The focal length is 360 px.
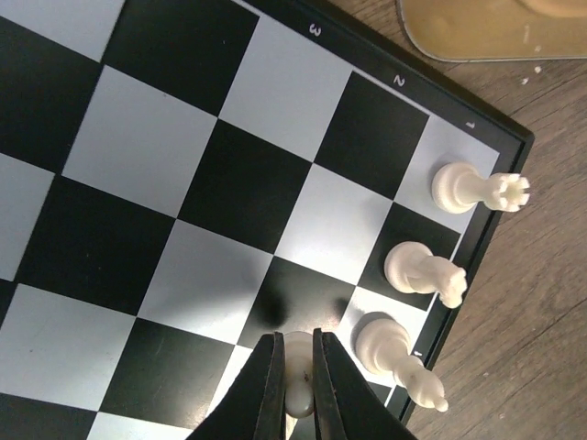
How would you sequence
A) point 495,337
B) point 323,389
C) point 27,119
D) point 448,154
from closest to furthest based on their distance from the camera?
point 323,389, point 27,119, point 448,154, point 495,337

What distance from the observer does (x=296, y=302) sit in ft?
0.390

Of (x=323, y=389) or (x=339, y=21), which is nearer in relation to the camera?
(x=323, y=389)

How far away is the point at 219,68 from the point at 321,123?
0.034 m

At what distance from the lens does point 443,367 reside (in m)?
0.162

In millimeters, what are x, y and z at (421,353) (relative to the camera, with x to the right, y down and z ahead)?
(47, 50, 136)

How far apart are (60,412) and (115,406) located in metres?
0.015

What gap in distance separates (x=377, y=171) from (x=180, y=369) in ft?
0.294

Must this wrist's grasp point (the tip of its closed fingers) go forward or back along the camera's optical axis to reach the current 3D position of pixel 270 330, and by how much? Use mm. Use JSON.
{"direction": "forward", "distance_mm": 23}

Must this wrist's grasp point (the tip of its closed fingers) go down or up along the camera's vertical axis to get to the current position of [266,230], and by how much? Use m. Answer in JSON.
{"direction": "up", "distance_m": 0.032}

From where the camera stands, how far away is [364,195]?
119 millimetres

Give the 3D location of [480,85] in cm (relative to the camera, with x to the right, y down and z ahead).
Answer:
(7.4, -5.5, 14.4)

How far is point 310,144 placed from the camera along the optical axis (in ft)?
0.368

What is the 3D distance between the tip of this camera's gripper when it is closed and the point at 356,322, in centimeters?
3.7

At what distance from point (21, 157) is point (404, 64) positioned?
0.376ft

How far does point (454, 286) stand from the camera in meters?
0.099

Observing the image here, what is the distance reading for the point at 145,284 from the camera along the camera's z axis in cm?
10.5

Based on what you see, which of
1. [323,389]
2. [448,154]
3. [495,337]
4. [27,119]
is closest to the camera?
[323,389]

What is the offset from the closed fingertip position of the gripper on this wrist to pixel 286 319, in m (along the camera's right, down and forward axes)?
(-0.004, -0.003, 0.024)

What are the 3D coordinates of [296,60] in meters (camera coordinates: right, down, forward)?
(0.000, -0.049, 0.107)

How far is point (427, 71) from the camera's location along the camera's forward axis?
0.120 metres

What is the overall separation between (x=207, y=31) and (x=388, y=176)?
70mm

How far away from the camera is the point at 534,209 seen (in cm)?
16.1

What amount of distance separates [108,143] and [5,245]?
38mm

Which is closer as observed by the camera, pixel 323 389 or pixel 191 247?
pixel 323 389

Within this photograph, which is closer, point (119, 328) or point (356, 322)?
point (119, 328)

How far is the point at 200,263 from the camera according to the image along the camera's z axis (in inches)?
4.27
